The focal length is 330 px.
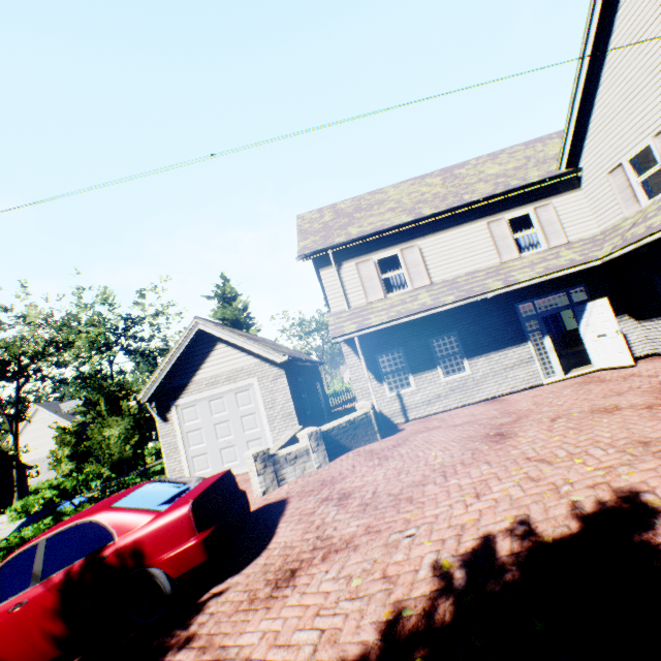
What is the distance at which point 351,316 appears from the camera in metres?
11.9

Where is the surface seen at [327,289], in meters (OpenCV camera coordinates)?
(-0.10, -1.55, 12.59)

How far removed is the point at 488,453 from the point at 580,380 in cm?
734

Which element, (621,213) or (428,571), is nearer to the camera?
(428,571)

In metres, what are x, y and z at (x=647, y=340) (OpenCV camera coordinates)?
(10.73, 0.33, 11.20)

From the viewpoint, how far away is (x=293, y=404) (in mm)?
12266

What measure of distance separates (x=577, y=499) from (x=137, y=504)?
537 cm

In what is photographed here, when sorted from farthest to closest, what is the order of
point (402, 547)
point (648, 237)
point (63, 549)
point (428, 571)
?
point (648, 237), point (63, 549), point (402, 547), point (428, 571)

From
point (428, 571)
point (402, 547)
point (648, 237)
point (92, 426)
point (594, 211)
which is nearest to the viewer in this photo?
point (428, 571)

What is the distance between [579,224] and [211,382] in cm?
1477

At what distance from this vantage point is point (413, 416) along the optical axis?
11.7m

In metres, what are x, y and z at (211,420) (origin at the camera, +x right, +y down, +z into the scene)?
(-4.51, 3.41, 12.48)

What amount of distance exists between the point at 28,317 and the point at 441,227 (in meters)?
30.5

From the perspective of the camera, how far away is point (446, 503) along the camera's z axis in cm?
426

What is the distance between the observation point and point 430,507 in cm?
428

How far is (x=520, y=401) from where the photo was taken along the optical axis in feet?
32.3

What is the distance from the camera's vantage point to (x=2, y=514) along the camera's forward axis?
31344mm

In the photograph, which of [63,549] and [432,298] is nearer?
[63,549]

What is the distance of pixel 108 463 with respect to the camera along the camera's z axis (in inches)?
702

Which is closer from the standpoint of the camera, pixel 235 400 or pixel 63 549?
pixel 63 549

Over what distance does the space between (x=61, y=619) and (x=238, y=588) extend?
218 centimetres

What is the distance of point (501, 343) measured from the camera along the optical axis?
11727 millimetres

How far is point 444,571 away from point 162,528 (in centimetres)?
338
